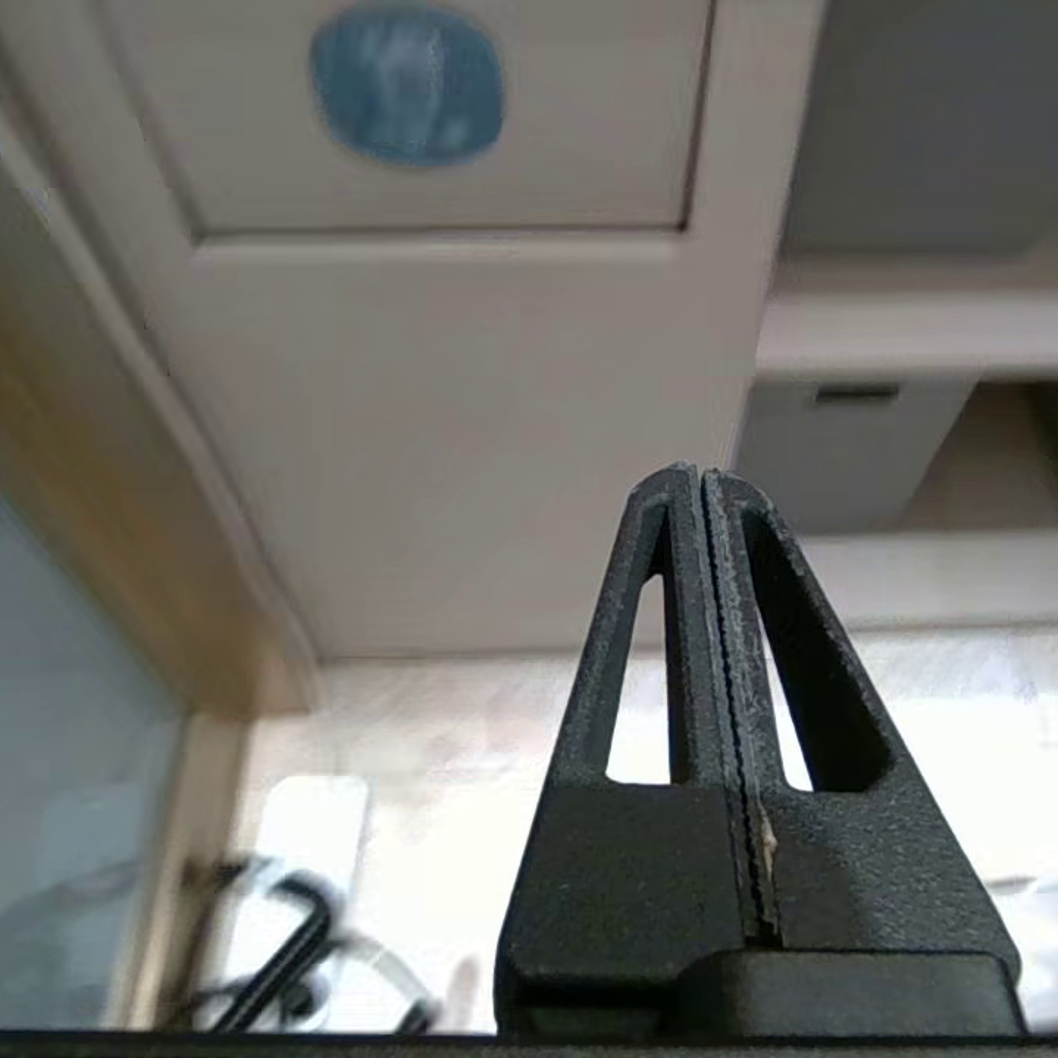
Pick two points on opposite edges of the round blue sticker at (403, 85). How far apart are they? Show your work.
Physical size ≈ 9.9 cm
Endpoints: (313, 85), (501, 85)
Size in pixels = 501 − 313 = 188 px
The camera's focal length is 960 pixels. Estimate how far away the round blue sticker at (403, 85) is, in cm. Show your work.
Depth = focal length × physical size ÷ size in pixels = 960 × 9.9 ÷ 188 = 50.6 cm
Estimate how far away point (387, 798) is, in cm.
96.0
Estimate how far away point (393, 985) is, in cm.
86.1
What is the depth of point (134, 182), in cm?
54.4
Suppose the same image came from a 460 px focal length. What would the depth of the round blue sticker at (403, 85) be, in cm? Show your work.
Depth = focal length × physical size ÷ size in pixels = 460 × 9.9 ÷ 188 = 24.2 cm
